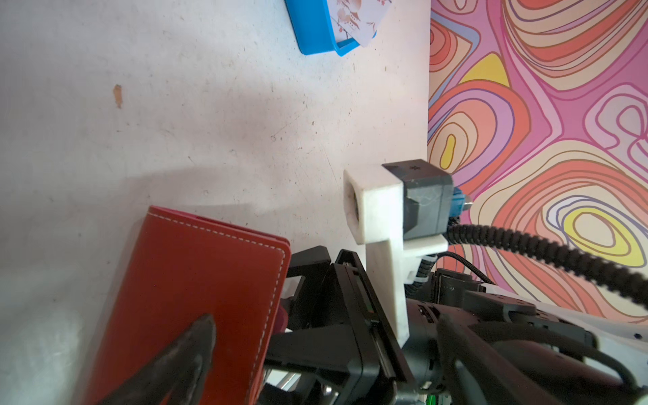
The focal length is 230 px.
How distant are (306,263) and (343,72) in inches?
8.27

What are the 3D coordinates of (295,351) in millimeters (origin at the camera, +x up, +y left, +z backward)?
(-65, 14, -104)

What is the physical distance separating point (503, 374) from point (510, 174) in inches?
26.95

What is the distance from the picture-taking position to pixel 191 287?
0.326ft

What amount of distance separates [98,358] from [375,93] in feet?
1.196

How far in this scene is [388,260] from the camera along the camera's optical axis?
0.107 metres

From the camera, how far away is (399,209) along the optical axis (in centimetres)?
9.6

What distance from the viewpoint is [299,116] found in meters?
0.207

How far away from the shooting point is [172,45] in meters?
0.122

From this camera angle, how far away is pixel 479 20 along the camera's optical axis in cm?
59.1

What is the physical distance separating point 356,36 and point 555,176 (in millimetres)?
621

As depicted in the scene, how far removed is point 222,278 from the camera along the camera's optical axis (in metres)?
0.099

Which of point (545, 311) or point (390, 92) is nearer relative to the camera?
point (545, 311)

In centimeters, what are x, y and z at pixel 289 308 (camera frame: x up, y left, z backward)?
(-7.8, 2.8, -17.1)

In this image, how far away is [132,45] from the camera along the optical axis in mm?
109

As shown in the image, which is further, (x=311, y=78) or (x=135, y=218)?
(x=311, y=78)

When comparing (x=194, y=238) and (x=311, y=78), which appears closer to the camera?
(x=194, y=238)

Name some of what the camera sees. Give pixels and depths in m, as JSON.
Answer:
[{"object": "credit cards", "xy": [353, 17], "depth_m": 0.196}, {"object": "outer red cover", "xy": [196, 280], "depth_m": 0.100}]
